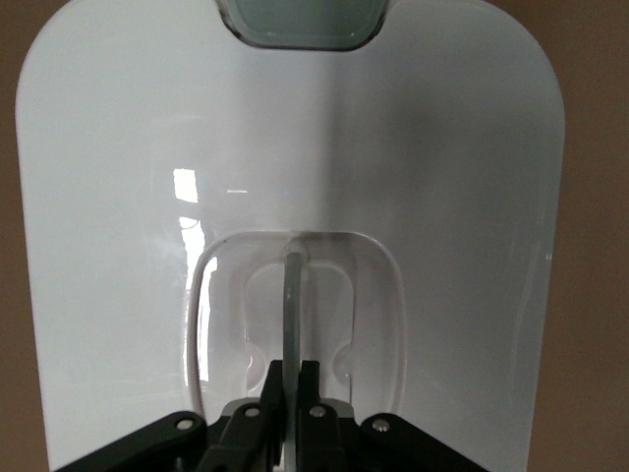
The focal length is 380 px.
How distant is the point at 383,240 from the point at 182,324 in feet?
0.414

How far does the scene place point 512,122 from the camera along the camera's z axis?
213 millimetres

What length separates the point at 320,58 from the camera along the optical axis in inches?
7.64

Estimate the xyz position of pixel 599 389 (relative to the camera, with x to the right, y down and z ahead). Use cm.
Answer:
(22.4, 11.9, 30.1)

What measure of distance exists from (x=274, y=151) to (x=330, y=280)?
0.078 metres

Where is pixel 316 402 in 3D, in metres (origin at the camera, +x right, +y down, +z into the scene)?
(0.000, 0.053, 0.123)

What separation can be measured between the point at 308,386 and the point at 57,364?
163 millimetres

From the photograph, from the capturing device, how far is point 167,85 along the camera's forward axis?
0.641 ft

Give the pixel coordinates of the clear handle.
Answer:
(293, 285)

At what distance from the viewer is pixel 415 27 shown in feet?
0.644

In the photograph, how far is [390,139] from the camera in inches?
8.11

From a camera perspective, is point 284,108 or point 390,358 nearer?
point 284,108

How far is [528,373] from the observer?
242 millimetres

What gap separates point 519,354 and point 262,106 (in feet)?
0.705

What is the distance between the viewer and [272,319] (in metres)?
0.217

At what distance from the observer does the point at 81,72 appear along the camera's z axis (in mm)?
190

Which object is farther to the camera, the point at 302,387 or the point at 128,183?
the point at 128,183
